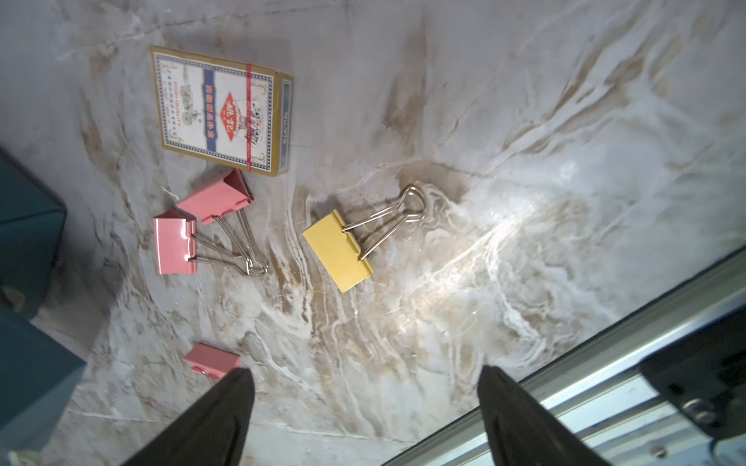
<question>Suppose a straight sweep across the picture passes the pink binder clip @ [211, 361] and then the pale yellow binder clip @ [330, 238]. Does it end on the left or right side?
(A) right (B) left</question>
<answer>A</answer>
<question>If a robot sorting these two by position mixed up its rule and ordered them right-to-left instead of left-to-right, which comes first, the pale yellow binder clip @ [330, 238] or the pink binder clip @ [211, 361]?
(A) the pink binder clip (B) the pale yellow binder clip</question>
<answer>B</answer>
